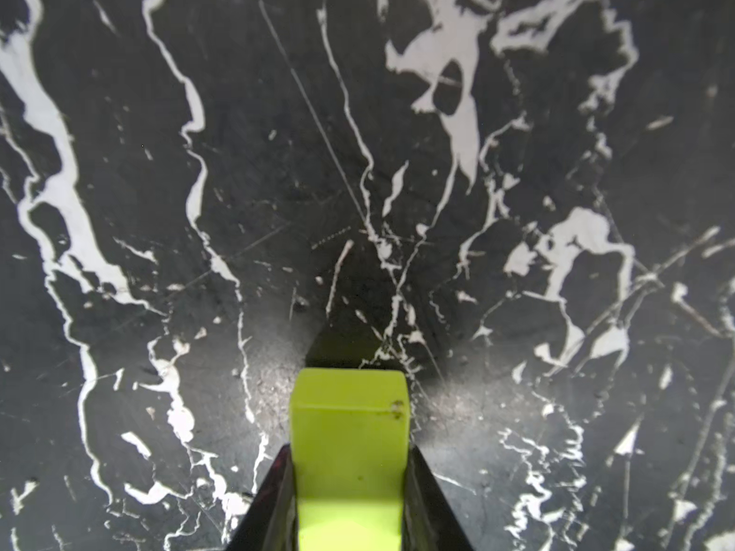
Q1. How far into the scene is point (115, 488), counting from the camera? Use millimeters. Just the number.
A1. 103

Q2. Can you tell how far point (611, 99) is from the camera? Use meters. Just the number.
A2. 0.071

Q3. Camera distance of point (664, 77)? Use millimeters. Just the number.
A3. 70

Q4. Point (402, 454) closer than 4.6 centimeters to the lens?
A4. no

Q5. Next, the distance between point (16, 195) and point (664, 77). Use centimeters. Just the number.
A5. 15.4

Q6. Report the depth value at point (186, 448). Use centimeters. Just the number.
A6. 9.8

